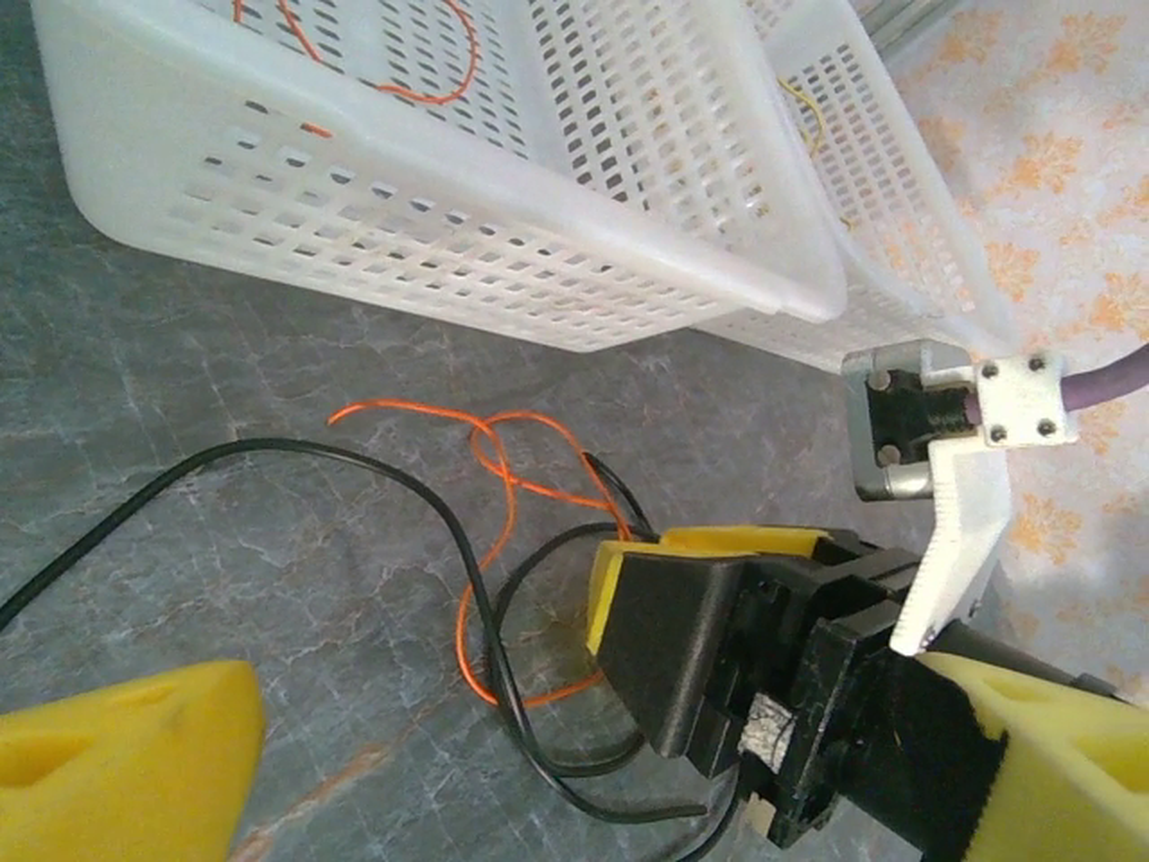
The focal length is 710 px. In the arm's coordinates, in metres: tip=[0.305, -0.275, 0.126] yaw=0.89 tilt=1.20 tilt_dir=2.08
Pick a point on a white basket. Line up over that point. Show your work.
White basket: pixel (377, 187)
Where the gripper would land: (249, 782)
Offset right in the image ≈ -0.030 m (measured parallel to the ground, though from here the point appears right of the landing spot)
Offset up in the image ≈ 0.111 m
Image right, in the arm's axes = (cos(yaw), sin(yaw)) = (cos(0.89), sin(0.89)) = (0.629, 0.777)
Image up, in the arm's axes = (-sin(yaw), cos(yaw)) = (-0.777, 0.629)
Move = offset right * image right + offset up * image up = -0.030 * (0.629, 0.777) + 0.111 * (-0.777, 0.629) = (-0.105, 0.047) m
Target = tip + move = (0.305, -0.275) + (-0.105, 0.047) = (0.200, -0.228) m
Distance to move = sqrt((-0.105)^2 + 0.047^2) = 0.115 m
Lined up already (within 0.02 m)? 0.115 >= 0.02, so no
